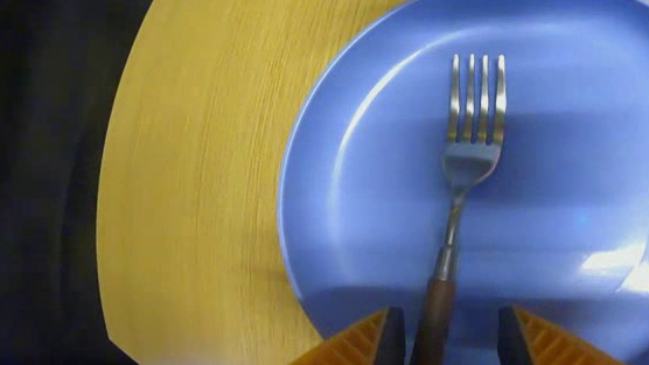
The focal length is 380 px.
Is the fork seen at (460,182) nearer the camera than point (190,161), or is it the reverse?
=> The fork seen at (460,182)
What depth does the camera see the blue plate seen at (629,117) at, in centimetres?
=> ~11.6 centimetres
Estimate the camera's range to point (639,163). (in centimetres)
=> ~11.3 centimetres
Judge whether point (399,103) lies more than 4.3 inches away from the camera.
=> Yes
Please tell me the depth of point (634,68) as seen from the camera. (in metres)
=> ~0.114 metres
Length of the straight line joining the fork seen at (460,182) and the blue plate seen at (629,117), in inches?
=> ~3.1 inches
